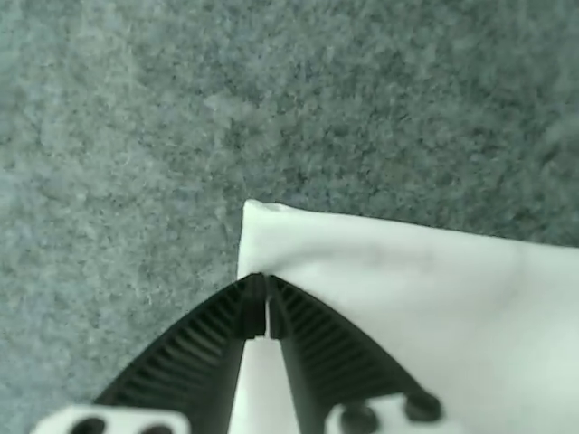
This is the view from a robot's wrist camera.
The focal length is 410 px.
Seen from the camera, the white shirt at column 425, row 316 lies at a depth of 12.9 cm.
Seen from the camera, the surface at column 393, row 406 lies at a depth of 7.6 cm.
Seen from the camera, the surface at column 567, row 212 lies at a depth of 12.6 cm.
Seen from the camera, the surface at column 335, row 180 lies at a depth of 12.0 cm.
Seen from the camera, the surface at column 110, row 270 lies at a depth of 12.6 cm.
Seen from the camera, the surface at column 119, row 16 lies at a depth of 10.4 cm.
